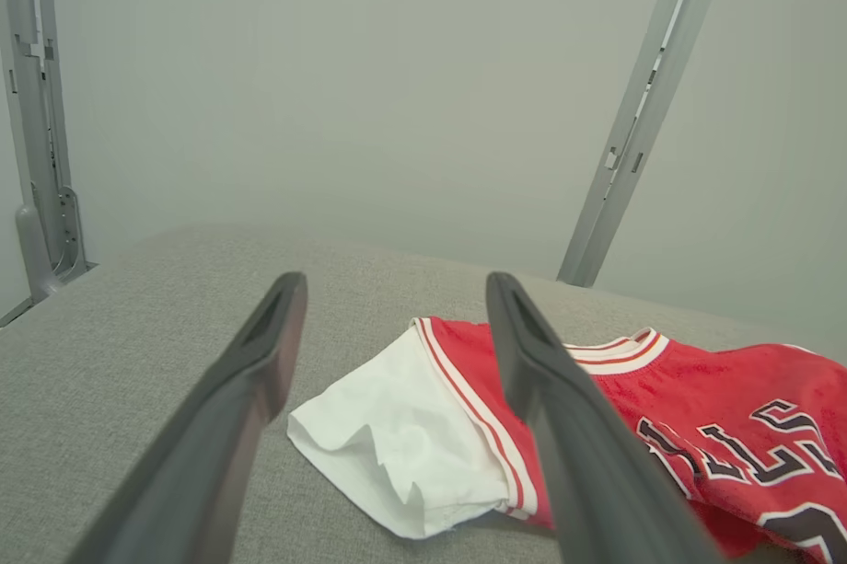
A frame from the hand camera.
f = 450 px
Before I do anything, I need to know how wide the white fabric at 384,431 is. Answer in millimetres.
89

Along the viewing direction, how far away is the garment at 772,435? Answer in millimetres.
248

